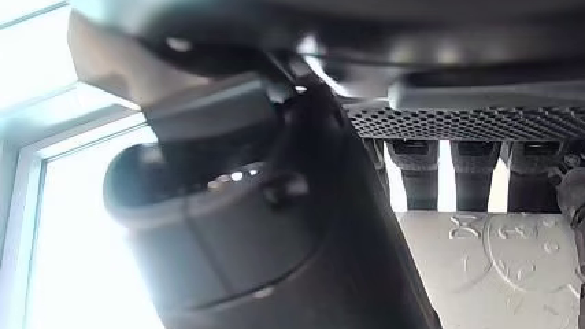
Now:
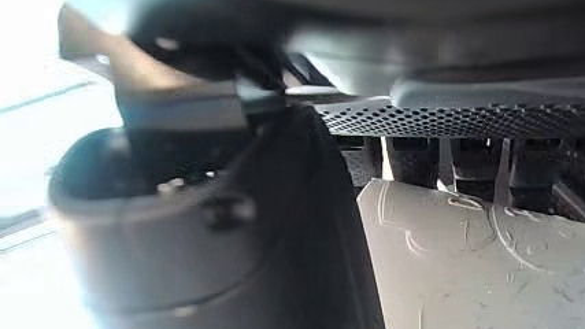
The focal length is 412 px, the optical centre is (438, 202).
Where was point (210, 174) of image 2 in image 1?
moved
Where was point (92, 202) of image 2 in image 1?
moved
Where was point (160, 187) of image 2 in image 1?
moved
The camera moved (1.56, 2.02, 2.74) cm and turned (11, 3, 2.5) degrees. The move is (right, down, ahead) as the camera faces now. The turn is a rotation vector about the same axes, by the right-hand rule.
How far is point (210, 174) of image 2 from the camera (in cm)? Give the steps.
In image 1: it moved, so can't triangulate
Estimated depth ≈ 5.2 cm
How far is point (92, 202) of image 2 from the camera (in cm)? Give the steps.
In image 1: it moved, so can't triangulate
Estimated depth ≈ 4.7 cm
